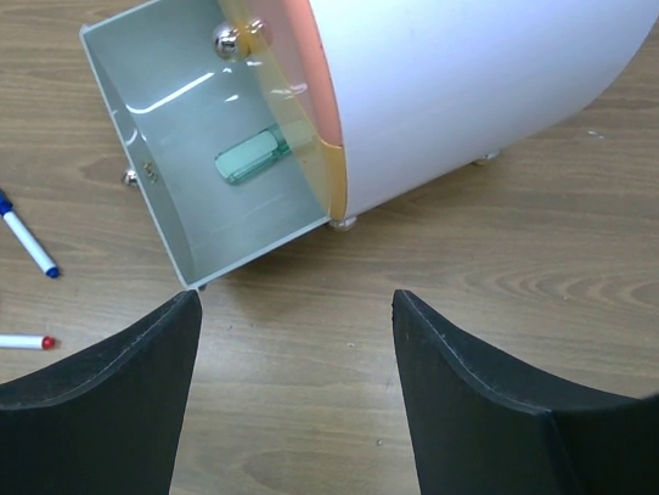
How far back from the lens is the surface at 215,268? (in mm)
346 millimetres.
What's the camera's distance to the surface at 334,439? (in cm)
32.8 centimetres.
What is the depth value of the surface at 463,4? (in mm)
177 millimetres.
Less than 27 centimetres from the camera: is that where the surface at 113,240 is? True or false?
False.
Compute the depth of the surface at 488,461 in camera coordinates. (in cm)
7.0 centimetres.
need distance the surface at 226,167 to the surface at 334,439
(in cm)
21.2 centimetres.
